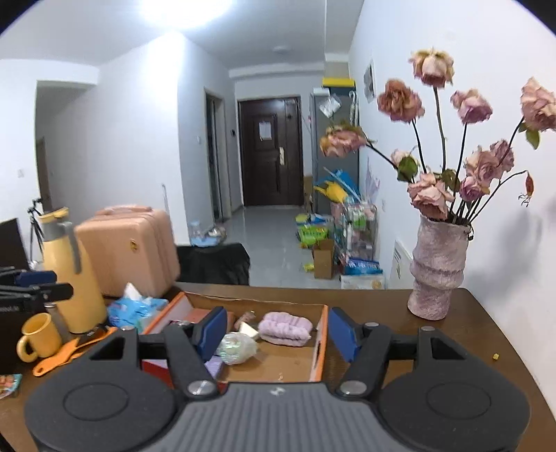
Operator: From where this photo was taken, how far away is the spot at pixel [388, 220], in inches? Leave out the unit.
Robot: 65.4
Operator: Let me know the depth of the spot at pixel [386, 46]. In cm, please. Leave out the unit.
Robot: 117.2
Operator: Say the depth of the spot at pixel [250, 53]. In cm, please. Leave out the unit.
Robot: 305.0
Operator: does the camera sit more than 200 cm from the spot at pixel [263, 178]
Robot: Yes.
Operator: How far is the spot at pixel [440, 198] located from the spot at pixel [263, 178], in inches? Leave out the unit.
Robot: 180.0
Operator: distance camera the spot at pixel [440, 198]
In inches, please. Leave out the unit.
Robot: 12.3
